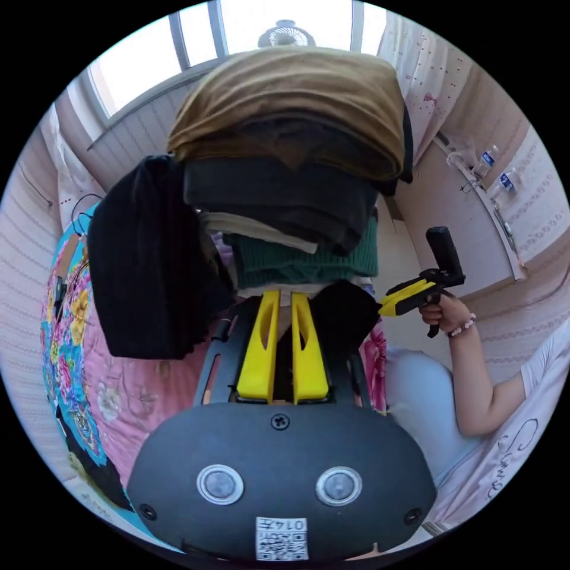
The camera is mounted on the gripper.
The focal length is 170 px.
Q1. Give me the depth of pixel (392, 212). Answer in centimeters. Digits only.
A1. 123.5

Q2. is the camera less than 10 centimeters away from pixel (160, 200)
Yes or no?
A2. No

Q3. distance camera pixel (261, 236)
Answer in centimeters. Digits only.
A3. 25.7

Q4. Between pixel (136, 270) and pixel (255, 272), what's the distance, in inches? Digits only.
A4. 8.4

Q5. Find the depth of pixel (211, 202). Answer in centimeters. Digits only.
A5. 16.6

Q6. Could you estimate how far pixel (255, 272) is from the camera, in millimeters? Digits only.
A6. 327

